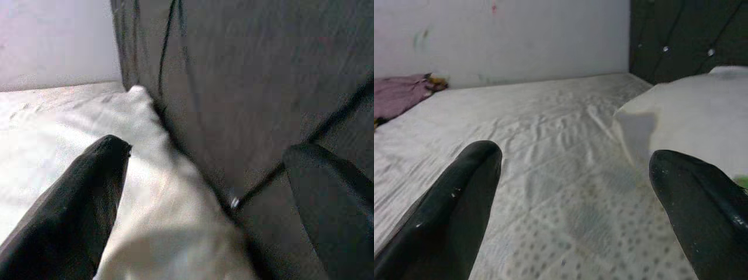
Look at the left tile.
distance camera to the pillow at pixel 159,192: 6 inches.
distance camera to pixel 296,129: 5 inches.
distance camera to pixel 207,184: 10 inches.
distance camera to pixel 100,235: 3 inches.
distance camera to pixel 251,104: 6 inches.
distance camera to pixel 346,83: 4 inches.
